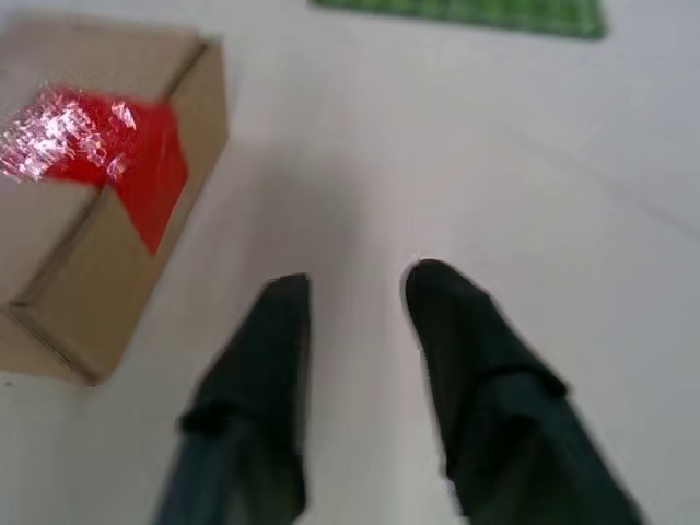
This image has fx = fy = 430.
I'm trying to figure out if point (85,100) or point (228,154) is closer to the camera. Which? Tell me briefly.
That's point (85,100).
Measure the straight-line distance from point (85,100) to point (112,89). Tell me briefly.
The distance is about 10 millimetres.
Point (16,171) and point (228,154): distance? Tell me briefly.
My estimate is 98 millimetres.
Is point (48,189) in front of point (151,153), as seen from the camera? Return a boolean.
true
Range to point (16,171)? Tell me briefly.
127 millimetres.
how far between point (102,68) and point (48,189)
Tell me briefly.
Roughly 58 millimetres in a straight line.
